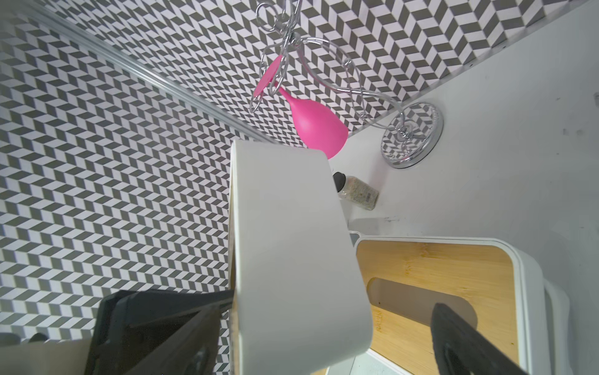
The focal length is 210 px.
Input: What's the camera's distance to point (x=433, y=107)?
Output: The camera is 42.8 centimeters from point (x=433, y=107).
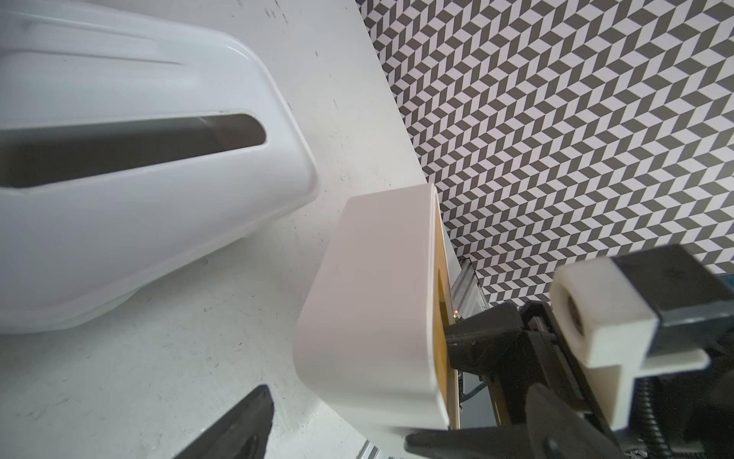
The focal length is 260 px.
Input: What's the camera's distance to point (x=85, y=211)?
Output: The camera is 11.5 centimeters from point (x=85, y=211).
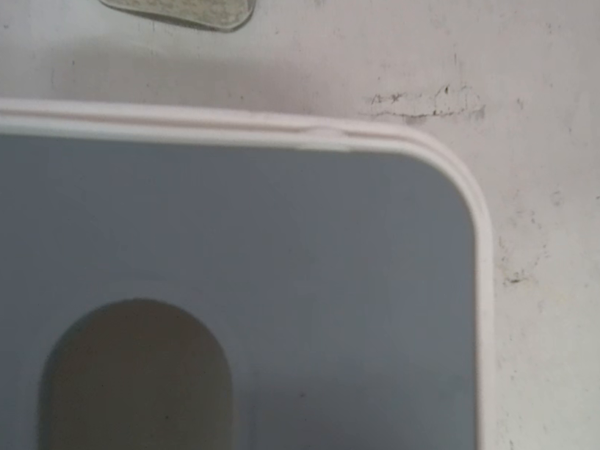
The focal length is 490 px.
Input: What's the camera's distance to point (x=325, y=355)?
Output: The camera is 8.8 centimeters from point (x=325, y=355).
